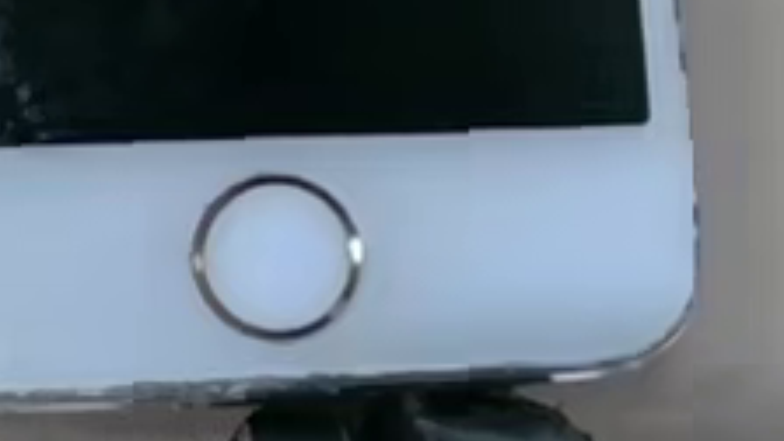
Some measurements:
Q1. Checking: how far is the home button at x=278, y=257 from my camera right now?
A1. It's 0.087 meters away.

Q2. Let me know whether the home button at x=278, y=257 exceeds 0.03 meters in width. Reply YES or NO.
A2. NO

